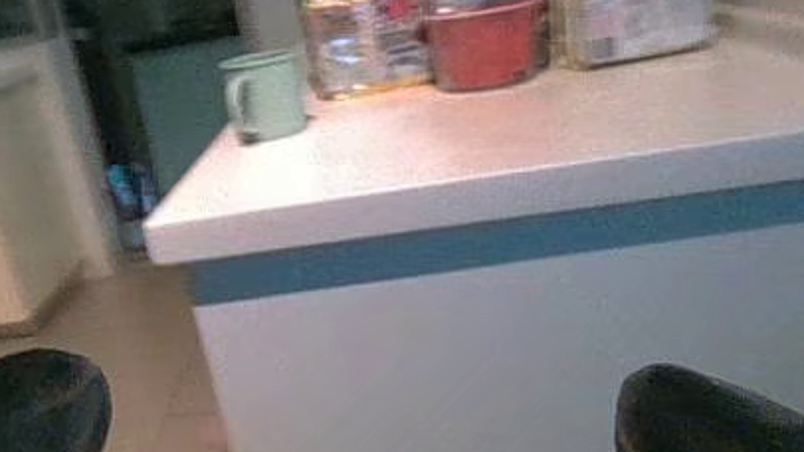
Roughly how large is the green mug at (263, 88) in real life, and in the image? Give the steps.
Real size ≈ 7.5 cm
Opposite edges: (258, 54), (271, 137)
Size in pixels = √((271 - 258)² + (137 - 54)²) = 84 px
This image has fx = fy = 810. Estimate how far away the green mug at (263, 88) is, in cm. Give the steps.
Distance = focal length × real size / size in pixels = 810 × 7.5 / 84 = 72.3 cm
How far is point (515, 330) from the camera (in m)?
0.58
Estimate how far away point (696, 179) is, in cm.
50.9
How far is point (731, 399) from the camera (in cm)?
8.4
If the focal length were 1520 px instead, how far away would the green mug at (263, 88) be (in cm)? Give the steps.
Distance = focal length × real size / size in pixels = 1520 × 7.5 / 84 = 135.7 cm
